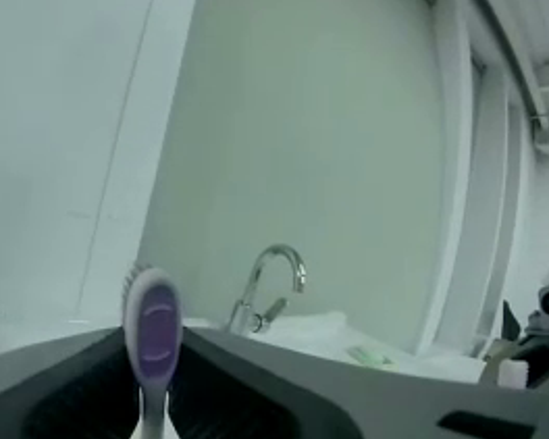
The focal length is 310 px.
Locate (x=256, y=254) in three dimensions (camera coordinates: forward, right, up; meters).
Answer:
(0.988, -0.051, -0.108)

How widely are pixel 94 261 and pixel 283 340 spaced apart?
53.2 cm

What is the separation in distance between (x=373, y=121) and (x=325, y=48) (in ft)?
1.26

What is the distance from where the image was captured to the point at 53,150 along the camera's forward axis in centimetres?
43.1

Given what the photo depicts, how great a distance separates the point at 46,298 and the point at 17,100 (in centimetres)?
36.5

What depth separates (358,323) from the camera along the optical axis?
1460 mm

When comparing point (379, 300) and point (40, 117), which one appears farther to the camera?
point (379, 300)

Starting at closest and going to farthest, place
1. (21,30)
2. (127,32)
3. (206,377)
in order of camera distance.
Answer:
(206,377)
(21,30)
(127,32)

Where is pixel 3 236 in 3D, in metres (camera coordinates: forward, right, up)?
(0.394, -0.440, -0.044)

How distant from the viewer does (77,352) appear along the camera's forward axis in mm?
77

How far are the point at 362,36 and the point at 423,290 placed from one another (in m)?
1.25

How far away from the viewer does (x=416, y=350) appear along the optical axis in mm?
1670

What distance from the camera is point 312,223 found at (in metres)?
1.15

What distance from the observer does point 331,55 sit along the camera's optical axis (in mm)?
1145

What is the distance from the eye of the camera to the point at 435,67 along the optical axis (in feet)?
6.04

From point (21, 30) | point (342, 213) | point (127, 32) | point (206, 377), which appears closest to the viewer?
point (206, 377)

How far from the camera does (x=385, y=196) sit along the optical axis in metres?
1.47

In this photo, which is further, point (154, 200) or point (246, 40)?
point (246, 40)

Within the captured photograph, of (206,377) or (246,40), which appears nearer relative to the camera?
(206,377)

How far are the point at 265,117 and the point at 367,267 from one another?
0.82 m

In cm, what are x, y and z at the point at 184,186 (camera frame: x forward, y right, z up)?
(78.7, -22.8, 8.4)

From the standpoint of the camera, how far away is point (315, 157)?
1.12 meters

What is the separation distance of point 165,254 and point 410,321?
143.2 cm
